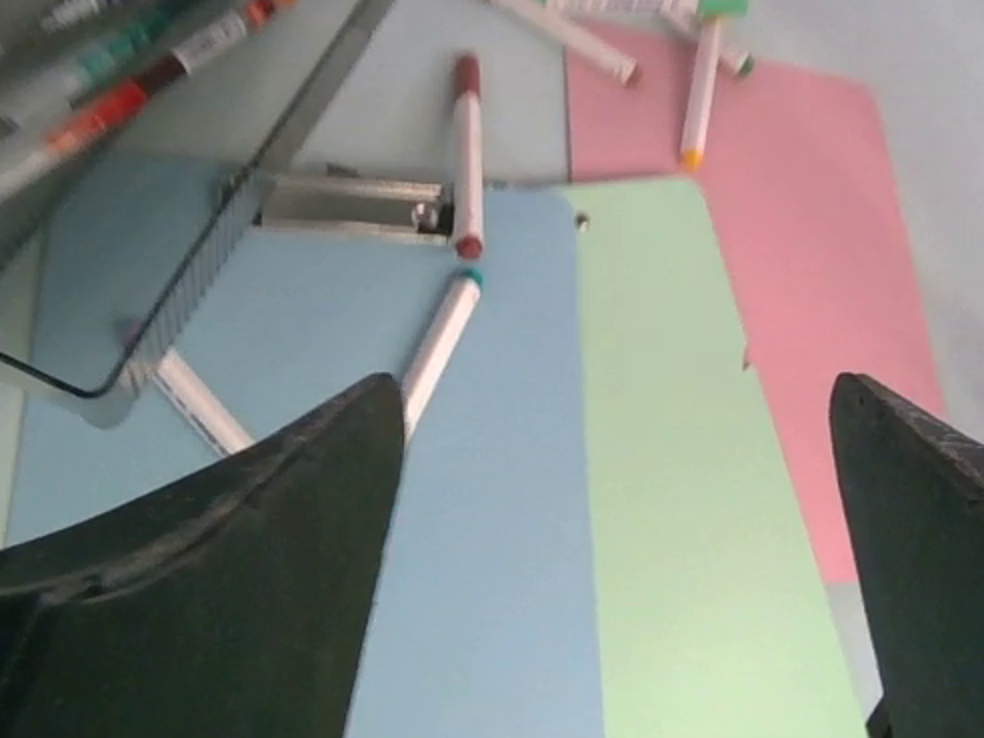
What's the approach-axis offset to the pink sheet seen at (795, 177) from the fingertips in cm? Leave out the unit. 29.1
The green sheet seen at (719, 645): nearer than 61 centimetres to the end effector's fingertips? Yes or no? Yes
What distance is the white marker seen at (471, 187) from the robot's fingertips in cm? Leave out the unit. 26.0
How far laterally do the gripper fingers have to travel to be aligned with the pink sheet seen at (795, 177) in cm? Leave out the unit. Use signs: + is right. +10.5
